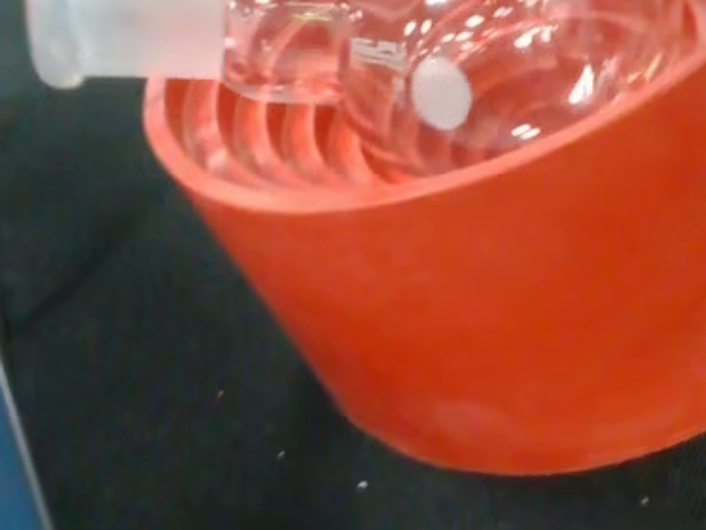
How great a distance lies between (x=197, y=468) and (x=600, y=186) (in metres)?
0.086

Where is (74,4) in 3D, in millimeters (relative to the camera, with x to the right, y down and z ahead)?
(-34, -32, 145)

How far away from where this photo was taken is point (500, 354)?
133 millimetres

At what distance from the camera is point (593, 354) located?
13.1 cm

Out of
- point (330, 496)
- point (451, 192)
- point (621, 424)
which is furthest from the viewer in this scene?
point (330, 496)

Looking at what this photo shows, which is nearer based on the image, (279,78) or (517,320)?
(517,320)

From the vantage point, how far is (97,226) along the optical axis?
0.239 m

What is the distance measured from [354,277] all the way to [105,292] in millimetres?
102

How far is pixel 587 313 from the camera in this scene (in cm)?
12.7

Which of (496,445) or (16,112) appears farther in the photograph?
(16,112)

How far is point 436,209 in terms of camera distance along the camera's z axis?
0.118m

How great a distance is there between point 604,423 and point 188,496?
0.066 meters

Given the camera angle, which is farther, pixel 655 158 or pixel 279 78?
pixel 279 78

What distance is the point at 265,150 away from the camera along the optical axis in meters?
0.156

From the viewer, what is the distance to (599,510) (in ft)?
0.459

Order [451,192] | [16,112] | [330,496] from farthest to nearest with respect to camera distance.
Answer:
[16,112] → [330,496] → [451,192]

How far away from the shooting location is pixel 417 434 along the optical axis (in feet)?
0.502

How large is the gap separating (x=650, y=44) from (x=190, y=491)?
0.301 ft

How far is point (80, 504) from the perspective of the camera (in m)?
0.182

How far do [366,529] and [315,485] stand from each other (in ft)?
0.041

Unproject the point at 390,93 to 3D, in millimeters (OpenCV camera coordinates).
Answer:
(5, -23, 153)

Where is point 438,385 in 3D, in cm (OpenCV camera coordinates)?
(1.0, 1.5, 14.1)

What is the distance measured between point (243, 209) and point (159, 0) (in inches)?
1.32
